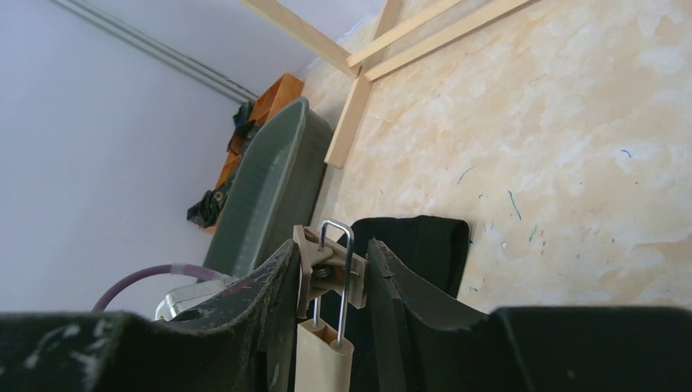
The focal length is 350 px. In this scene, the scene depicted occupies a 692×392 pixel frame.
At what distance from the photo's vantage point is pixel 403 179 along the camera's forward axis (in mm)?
344

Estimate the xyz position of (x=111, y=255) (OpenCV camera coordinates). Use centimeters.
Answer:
(-51.7, 12.5, 76.9)

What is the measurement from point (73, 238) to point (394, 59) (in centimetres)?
75.0

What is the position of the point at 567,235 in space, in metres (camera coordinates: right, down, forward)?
(0.125, 0.021, 0.198)

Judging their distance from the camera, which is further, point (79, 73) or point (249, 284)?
point (79, 73)

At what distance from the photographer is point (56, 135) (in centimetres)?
73.9

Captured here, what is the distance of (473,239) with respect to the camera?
0.25 meters

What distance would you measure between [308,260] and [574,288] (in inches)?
5.81

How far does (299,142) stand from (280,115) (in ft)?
0.49

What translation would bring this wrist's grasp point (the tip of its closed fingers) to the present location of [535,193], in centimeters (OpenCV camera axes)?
(12.5, -2.4, 7.5)

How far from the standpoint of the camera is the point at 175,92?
87.3cm

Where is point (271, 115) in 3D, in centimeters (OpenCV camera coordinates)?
(-15.1, -16.7, 70.9)

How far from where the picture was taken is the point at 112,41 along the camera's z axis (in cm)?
80.9

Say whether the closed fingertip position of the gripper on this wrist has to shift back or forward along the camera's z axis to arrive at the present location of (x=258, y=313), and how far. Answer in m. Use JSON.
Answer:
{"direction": "back", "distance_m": 0.073}

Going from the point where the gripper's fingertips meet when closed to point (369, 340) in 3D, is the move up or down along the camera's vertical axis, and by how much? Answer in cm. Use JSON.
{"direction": "down", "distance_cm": 9.7}

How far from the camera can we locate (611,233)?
7.08 inches

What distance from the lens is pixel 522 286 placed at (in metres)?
0.21

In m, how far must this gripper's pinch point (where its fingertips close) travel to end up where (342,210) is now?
0.27

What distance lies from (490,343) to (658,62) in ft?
0.80

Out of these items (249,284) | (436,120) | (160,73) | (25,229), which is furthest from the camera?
(160,73)

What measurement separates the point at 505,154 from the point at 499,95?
5.8 cm

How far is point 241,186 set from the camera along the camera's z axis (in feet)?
2.15

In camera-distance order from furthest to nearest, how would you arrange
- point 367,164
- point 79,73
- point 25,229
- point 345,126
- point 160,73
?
point 160,73 → point 79,73 → point 25,229 → point 345,126 → point 367,164

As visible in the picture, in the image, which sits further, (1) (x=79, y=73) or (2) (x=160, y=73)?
(2) (x=160, y=73)

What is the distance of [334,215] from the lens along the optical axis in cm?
42.8

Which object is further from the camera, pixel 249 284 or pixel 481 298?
pixel 481 298

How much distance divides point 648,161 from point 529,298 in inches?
3.71
